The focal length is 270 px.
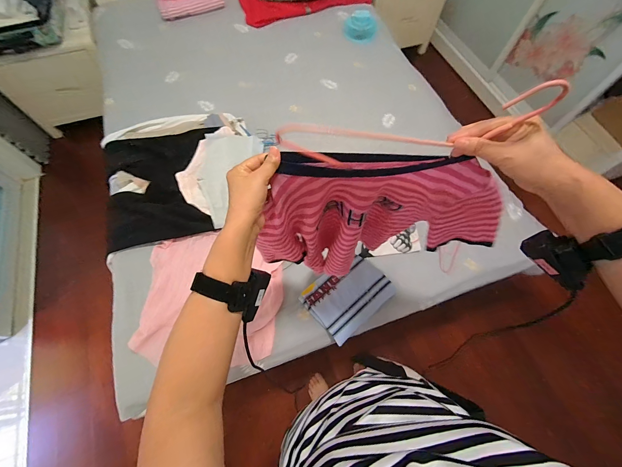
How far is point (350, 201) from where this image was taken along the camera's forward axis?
0.453m

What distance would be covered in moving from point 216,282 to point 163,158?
3.060ft

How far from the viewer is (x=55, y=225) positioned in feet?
4.768

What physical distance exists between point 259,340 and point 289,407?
0.264 metres

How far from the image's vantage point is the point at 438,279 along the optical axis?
91.9 centimetres

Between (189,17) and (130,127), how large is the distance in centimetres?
76.0

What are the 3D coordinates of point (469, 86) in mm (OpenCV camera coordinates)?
(1250, -1158, 2147)

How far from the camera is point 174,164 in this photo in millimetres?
1031

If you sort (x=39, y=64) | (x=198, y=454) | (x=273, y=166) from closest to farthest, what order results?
1. (x=198, y=454)
2. (x=273, y=166)
3. (x=39, y=64)

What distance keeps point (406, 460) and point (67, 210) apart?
197.2 cm

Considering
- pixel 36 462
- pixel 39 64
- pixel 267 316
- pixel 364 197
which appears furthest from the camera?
pixel 39 64

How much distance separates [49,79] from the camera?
52.27 inches

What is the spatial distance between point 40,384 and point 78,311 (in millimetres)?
304

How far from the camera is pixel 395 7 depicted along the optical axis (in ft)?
6.070

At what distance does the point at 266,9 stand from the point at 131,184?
123.4cm

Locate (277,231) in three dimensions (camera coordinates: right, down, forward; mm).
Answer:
(-57, -3, 460)

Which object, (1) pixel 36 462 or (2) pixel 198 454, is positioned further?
(1) pixel 36 462

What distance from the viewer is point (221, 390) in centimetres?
30.2

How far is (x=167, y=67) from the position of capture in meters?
1.296

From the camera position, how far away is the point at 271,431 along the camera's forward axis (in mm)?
829

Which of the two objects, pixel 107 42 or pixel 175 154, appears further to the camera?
pixel 107 42

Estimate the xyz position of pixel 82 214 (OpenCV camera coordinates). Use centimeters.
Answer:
(-132.0, -11.0, 157.4)

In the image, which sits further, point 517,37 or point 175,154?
point 517,37
